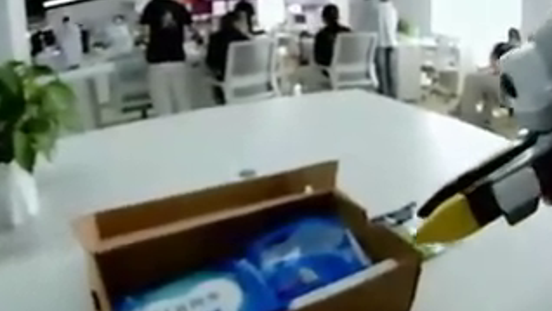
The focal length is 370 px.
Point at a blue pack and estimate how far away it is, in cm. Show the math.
Position in the image: (308, 252)
Endpoints: (263, 277), (350, 233)
Size in pixels = √((350 - 263)² + (277 - 233)²) = 97 px
True size ≈ 10.6 cm
Depth = focal length × true size / size in pixels = 370 × 10.6 / 97 = 40.4 cm
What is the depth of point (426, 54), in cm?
439.3
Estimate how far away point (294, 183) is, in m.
0.555
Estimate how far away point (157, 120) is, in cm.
115.1
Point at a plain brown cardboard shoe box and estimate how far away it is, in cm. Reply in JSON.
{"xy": [146, 244], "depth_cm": 35.9}
